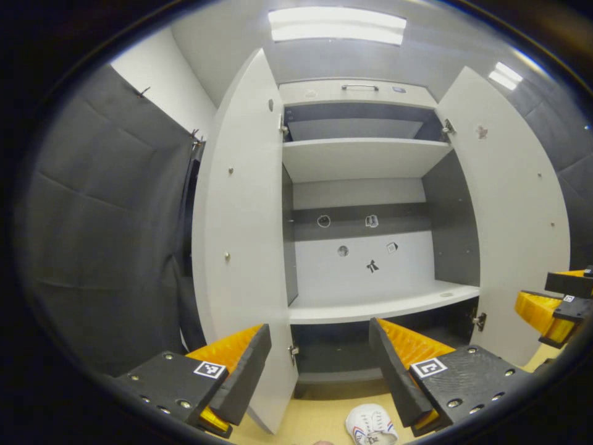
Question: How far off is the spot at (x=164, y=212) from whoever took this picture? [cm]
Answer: 85.0

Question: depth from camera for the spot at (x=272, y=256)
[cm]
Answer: 33.0

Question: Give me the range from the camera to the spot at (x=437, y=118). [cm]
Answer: 47.3

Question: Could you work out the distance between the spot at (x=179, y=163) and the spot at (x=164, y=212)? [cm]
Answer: 35.6

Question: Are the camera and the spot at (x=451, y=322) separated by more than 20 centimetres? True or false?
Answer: true

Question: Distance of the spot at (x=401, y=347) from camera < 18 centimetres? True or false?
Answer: true

